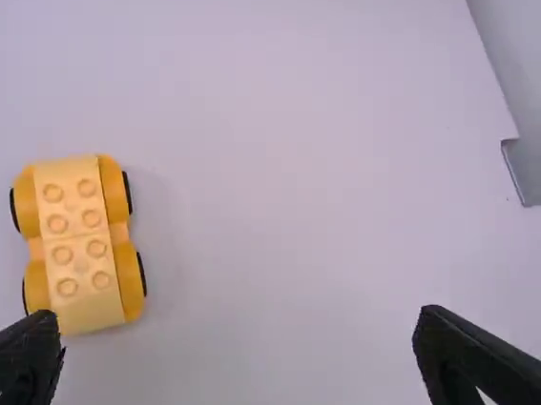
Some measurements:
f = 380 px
Give the along-axis distance from the fingertip plane to the studded yellow car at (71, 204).
Answer: 9.5 cm
lateral offset of the studded yellow car from the gripper fingers?
Answer: 8.4 cm to the left
